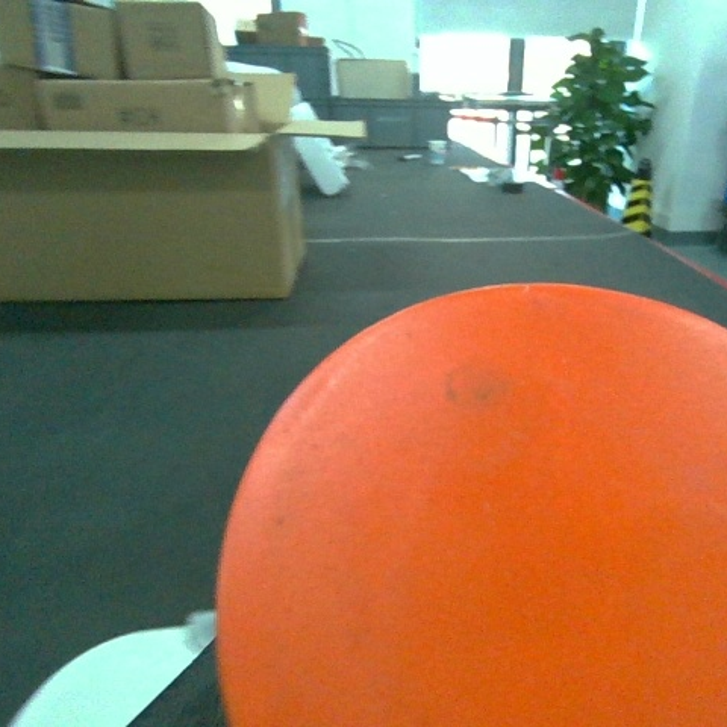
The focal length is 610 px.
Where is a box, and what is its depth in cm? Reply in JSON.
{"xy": [167, 38], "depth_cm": 87.5}
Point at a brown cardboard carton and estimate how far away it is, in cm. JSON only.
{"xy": [93, 23], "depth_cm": 86.3}
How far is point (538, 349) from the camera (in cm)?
7.9
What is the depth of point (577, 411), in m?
0.072
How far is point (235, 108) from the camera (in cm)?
90.6
